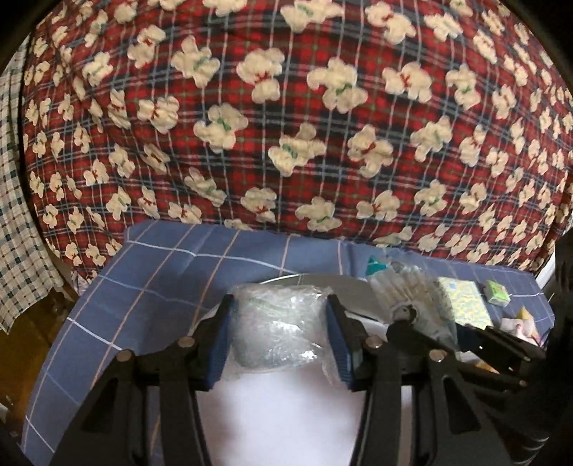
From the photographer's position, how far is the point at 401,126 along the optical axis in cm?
23.3

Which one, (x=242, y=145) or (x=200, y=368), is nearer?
(x=200, y=368)

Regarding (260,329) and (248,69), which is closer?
(260,329)

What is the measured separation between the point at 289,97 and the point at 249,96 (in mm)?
51

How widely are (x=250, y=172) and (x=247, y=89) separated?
0.401 ft

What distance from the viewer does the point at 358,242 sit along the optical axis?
15.07 inches

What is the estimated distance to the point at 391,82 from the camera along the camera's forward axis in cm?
19.7

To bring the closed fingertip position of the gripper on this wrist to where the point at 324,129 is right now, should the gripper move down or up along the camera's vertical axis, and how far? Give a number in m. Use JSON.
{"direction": "up", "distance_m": 0.186}

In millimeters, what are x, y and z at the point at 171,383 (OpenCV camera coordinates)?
(-35, 44, 54)

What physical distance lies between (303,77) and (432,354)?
0.955ft

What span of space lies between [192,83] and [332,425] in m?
0.425

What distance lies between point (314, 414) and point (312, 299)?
0.446ft

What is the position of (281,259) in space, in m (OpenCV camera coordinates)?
(0.002, 0.021, 0.336)

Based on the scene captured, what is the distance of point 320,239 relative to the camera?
382 millimetres

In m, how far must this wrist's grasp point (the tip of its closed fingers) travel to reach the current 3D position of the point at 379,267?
0.074

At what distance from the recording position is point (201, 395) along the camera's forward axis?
16.1 centimetres

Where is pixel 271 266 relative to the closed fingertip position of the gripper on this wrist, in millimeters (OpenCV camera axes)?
(-12, -3, 190)

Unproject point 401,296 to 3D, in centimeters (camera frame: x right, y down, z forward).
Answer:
(8.3, 3.5, 13.0)

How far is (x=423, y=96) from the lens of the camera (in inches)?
7.79

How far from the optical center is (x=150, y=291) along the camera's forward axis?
0.255 metres

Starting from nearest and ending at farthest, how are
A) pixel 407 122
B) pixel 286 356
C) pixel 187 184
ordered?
1. pixel 286 356
2. pixel 407 122
3. pixel 187 184

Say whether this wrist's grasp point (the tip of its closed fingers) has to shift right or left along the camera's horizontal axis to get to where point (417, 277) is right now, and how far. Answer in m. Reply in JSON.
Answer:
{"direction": "right", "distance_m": 0.097}

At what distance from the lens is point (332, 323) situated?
98mm

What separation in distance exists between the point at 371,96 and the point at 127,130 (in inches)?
14.78

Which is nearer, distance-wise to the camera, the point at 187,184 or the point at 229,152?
the point at 229,152

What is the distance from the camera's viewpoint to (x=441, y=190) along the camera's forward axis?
0.289 m

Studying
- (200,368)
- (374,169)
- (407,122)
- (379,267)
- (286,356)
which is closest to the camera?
(200,368)
